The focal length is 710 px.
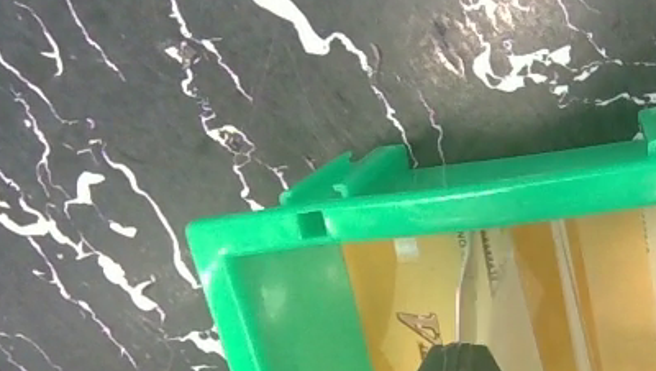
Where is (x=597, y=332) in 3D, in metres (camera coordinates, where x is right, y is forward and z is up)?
(0.089, 0.222, -0.048)

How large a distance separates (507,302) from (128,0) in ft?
0.542

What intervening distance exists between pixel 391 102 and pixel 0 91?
0.493 ft

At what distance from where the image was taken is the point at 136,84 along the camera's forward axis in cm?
27.6

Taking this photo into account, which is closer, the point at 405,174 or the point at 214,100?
the point at 405,174

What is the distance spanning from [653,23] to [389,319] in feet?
0.430

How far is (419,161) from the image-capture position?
0.804ft

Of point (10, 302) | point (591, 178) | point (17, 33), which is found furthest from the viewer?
point (10, 302)

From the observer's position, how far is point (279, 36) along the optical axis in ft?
0.827

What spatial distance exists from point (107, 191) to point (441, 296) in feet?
0.447

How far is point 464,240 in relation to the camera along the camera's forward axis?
23.0 cm

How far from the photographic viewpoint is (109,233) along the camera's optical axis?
298mm

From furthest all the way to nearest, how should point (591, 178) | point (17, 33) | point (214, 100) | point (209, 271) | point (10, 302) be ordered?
point (10, 302), point (17, 33), point (214, 100), point (209, 271), point (591, 178)

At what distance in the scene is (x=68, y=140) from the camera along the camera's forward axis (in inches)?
11.52

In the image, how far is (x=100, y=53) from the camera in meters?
0.278

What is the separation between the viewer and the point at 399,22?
0.774 feet

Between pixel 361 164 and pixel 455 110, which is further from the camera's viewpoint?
pixel 455 110

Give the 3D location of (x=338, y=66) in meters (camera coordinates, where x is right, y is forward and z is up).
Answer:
(0.005, 0.247, 0.039)

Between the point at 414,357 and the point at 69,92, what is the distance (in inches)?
6.23

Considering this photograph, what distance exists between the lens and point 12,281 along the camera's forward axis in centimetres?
32.2

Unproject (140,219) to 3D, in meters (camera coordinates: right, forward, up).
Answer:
(-0.070, 0.291, -0.014)

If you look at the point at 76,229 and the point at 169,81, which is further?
the point at 76,229
